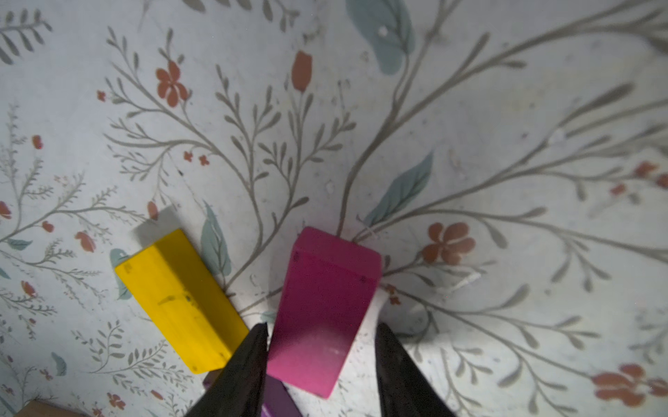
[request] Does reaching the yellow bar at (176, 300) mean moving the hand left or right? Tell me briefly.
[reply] My answer: left.
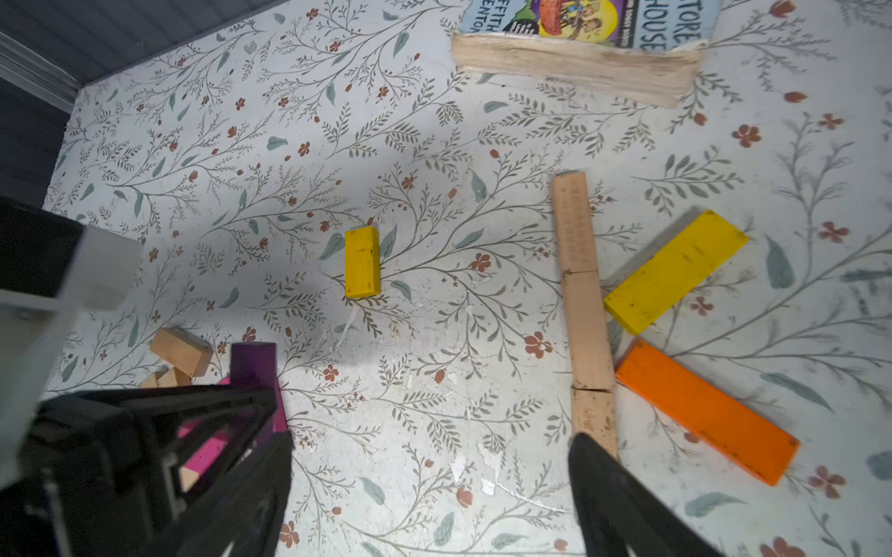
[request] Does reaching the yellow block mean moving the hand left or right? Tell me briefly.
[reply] My answer: right.
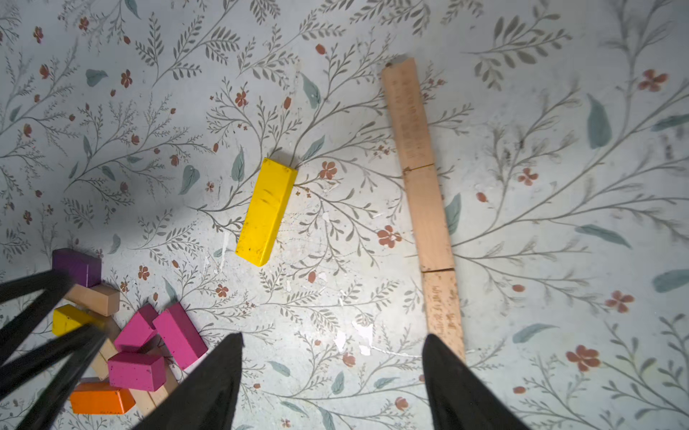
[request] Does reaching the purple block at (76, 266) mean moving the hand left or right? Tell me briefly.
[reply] My answer: left.
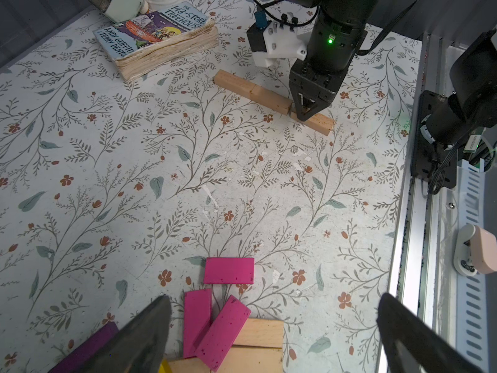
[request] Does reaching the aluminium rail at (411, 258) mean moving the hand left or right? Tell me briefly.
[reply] My answer: right.
